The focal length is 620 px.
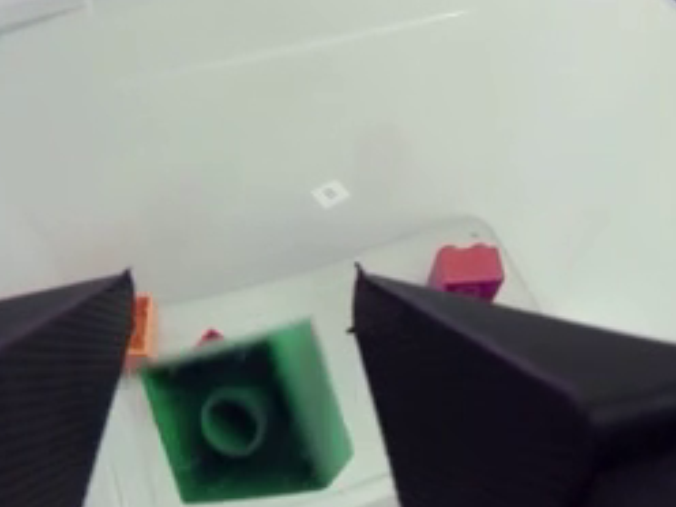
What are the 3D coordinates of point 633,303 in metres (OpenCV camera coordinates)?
(0.170, 0.036, 0.328)

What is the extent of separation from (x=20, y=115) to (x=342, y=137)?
134mm

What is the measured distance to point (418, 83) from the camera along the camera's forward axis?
0.26 m

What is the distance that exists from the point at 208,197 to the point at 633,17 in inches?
7.70

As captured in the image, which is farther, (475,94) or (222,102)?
(475,94)

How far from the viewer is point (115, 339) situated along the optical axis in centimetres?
9.7

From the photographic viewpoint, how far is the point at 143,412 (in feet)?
0.91

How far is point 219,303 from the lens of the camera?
0.31 meters

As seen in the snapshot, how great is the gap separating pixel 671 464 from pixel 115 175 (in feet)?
0.74

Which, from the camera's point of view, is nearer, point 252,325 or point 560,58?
point 560,58

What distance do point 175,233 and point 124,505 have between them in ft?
0.42

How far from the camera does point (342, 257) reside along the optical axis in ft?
1.09

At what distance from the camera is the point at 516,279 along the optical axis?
1.093ft

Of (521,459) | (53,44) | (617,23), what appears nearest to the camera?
(521,459)

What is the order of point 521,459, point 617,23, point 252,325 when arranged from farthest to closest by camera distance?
point 252,325 → point 617,23 → point 521,459

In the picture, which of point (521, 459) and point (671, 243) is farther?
point (671, 243)

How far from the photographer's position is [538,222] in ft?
1.17

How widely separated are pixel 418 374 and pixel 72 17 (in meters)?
0.16

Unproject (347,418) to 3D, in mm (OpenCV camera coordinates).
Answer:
(6, 78, 284)

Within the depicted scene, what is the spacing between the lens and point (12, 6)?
0.17m

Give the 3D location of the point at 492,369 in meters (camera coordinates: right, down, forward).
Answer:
(0.017, 0.013, 0.066)

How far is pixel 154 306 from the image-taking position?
0.977 ft

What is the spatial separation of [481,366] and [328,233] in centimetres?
24.6
